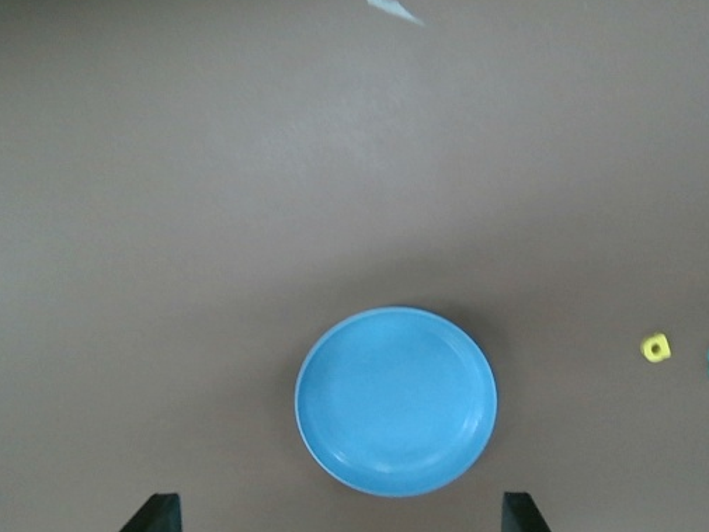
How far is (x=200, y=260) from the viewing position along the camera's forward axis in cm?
53.3

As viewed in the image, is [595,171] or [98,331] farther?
[98,331]

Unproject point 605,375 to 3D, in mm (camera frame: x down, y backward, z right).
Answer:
(112, -537, 257)

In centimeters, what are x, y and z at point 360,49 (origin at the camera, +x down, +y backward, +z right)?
(-19.4, -50.2, 0.6)

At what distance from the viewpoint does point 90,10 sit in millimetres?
505

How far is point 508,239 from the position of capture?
52.2 centimetres

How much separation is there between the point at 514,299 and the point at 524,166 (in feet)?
0.421

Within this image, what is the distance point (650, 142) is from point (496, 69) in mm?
162

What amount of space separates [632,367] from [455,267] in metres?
0.211

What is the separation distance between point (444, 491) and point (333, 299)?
0.781ft

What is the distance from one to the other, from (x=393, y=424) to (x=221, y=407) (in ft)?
0.581

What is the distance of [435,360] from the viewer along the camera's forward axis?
1.746 ft

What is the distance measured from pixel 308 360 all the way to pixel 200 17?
32.5cm

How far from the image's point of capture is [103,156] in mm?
522

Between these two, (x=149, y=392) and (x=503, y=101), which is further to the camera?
(x=149, y=392)

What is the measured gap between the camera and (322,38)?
502mm

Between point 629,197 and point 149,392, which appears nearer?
point 629,197

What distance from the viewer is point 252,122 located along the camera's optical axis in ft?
1.686

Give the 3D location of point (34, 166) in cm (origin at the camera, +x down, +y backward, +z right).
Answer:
(-9.3, -52.5, -29.9)

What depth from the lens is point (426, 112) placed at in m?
0.508

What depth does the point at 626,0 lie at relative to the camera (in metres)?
0.490
